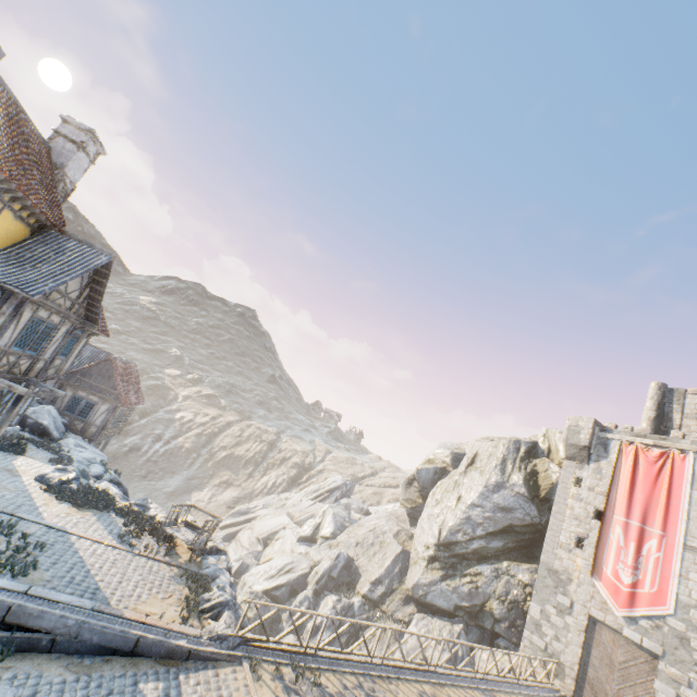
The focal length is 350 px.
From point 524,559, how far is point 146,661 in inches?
929

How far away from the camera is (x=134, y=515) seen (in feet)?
52.0

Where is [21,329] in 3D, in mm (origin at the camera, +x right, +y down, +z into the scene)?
(-11834, -689, 12602)

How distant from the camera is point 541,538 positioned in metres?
24.0

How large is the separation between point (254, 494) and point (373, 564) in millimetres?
25453

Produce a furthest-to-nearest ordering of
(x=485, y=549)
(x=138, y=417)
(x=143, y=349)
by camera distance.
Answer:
(x=143, y=349) > (x=138, y=417) > (x=485, y=549)

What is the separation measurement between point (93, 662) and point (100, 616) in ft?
3.10

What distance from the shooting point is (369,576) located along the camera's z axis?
29625 mm

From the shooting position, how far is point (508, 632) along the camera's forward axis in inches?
871

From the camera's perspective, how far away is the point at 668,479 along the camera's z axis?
18375 mm

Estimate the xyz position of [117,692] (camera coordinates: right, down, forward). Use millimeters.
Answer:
(-5442, 8080, 8195)

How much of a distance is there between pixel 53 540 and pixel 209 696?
24.8 ft

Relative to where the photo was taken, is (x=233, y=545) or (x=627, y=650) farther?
(x=233, y=545)

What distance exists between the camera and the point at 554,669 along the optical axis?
58.9 feet

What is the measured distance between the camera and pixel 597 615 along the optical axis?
18188 millimetres

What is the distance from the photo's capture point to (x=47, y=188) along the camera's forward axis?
1380cm

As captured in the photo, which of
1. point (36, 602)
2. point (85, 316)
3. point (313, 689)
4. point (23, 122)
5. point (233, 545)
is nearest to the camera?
point (36, 602)

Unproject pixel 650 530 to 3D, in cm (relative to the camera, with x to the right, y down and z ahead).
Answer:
(1565, 945, 1805)

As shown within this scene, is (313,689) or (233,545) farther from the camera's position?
(233,545)

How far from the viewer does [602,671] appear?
56.4 ft

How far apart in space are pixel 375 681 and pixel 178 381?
2838 inches

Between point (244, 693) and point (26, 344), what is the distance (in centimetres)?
1383
